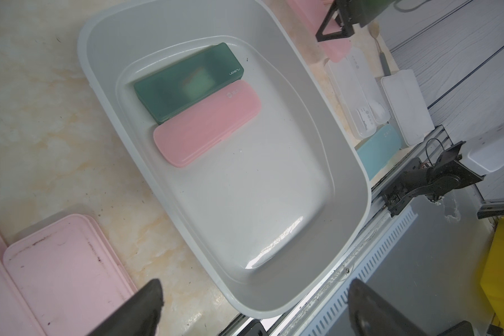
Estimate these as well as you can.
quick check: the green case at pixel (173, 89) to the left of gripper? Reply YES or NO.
YES
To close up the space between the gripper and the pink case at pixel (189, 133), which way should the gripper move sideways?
left
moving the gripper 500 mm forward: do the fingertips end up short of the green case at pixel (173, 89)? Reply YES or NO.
NO
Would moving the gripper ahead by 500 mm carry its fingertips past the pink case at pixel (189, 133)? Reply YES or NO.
YES
